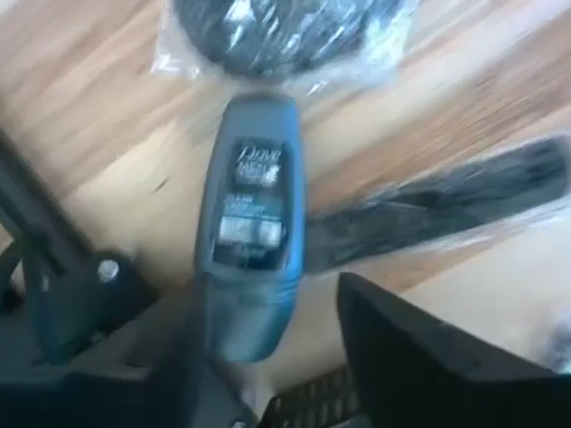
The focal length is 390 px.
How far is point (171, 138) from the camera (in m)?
0.183
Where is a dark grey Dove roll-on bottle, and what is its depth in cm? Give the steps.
Pixel: (251, 224)
Edges: (250, 93), (250, 361)
Apparent size = 361 - 93 = 268 px
Actual size ≈ 11.4 cm
Depth = focal length · actual size / apparent size = 390 · 11.4 / 268 = 16.6 cm
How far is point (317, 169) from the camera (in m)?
0.180
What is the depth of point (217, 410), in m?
0.199
